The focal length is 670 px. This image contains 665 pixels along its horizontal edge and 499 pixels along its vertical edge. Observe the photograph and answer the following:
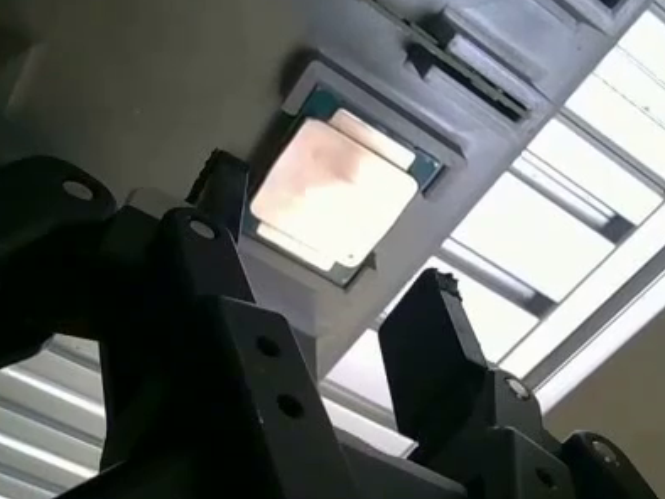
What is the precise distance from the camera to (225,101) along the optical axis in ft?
0.671

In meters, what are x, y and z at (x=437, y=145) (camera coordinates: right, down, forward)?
(0.032, -0.031, 0.204)

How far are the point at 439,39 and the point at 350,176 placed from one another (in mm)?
46

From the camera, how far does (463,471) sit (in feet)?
0.329

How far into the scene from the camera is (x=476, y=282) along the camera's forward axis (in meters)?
0.252

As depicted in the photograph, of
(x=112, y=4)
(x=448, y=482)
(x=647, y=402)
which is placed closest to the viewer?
(x=448, y=482)

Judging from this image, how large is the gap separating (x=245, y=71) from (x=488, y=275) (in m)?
0.116

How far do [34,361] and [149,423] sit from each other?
20.0 centimetres

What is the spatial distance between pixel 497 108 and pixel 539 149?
0.151 feet

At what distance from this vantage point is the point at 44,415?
27.6 centimetres

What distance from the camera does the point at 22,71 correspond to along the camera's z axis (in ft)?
0.646

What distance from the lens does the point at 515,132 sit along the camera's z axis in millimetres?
189

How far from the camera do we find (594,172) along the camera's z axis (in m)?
0.231

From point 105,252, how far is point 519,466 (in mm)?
68

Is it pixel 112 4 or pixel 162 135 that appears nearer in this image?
pixel 112 4

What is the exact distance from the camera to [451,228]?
23.2 centimetres

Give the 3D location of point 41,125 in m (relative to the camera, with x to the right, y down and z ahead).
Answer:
(-0.091, -0.039, 0.205)

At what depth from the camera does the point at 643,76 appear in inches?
8.45

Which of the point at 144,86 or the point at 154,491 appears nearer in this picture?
the point at 154,491

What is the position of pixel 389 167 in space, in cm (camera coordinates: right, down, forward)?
(1.7, -2.4, 20.2)

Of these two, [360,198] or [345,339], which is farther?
[345,339]

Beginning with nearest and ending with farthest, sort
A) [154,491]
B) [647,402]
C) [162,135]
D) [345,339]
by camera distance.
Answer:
[154,491] < [162,135] < [345,339] < [647,402]

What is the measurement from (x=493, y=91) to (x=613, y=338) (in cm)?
13.3
